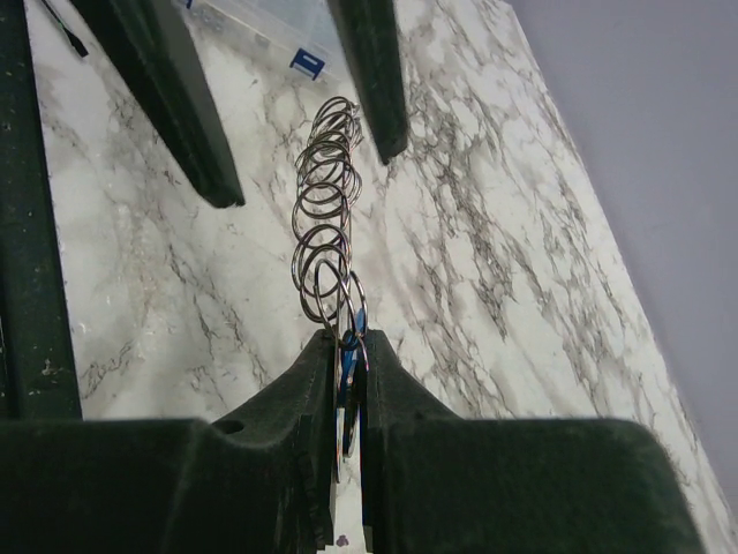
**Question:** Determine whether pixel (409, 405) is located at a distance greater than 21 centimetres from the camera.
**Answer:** no

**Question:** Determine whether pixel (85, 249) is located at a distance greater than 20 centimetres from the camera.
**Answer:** yes

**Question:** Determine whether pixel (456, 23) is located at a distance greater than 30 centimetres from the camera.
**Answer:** yes

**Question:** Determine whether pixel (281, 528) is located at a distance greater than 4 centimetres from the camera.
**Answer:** yes

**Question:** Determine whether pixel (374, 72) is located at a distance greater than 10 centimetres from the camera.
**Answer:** no

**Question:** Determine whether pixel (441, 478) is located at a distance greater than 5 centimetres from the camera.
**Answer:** no

